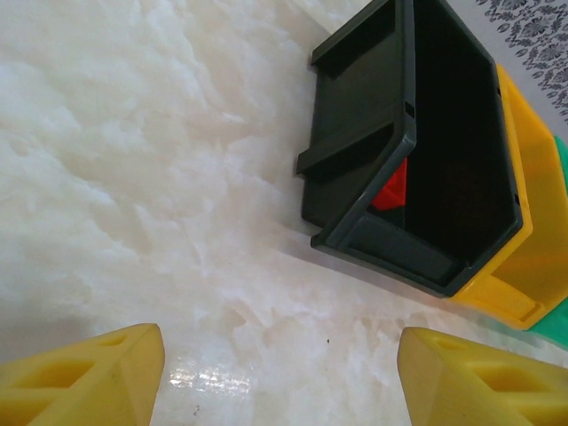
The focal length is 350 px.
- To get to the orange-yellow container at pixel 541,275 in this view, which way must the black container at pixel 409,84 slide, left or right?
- right
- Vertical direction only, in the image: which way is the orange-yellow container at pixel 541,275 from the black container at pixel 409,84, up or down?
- down
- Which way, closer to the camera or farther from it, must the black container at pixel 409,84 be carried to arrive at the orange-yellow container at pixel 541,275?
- farther
